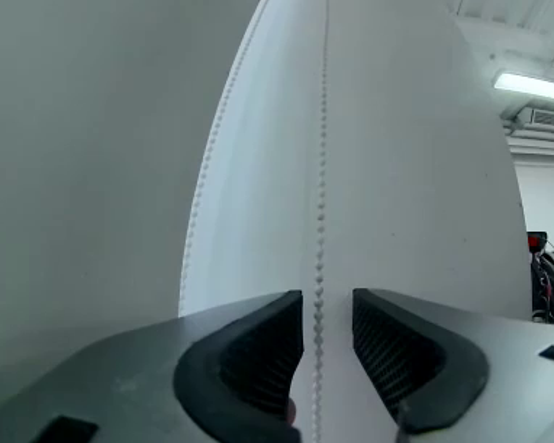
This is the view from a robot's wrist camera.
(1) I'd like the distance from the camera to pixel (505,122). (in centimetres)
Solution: 146.6 centimeters
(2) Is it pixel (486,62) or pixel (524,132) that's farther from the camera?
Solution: Pixel (524,132)
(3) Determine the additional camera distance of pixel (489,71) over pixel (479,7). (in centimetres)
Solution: 41.8 centimeters
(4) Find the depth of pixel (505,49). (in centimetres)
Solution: 73.4 centimeters
